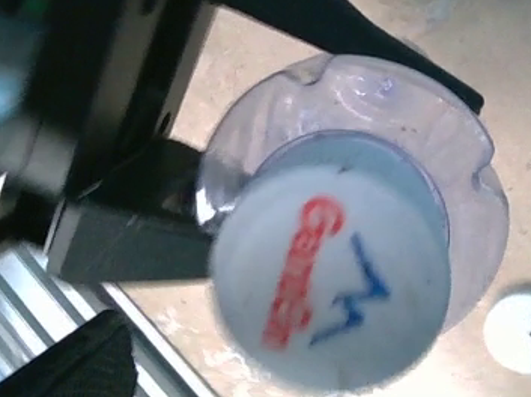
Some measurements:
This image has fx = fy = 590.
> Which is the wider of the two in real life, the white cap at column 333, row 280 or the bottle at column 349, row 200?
the bottle
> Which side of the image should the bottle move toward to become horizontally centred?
left
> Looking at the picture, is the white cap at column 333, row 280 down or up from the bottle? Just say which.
down
